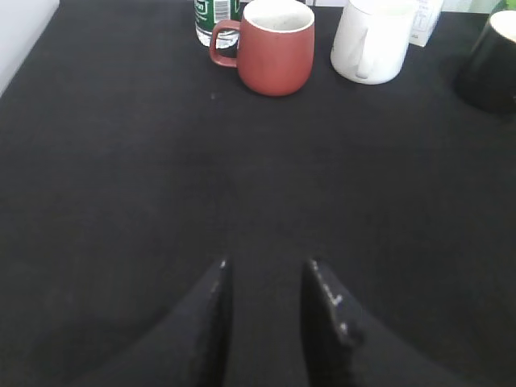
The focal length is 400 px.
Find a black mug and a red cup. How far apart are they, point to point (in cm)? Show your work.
Black mug: at (486, 80), depth ≈ 45.3 cm
Red cup: at (272, 62), depth ≈ 42.8 cm
Gap in the image plane ≈ 24.3 cm
Depth gap = 45.3 - 42.8 = 2.5 cm
Straight-line distance = sqrt(gap in the image plane^2 + depth gap^2) = sqrt(24.3^2 + 2.5^2) = 24.4 cm
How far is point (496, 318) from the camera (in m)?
0.296
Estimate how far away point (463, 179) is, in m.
0.390
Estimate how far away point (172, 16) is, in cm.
58.0
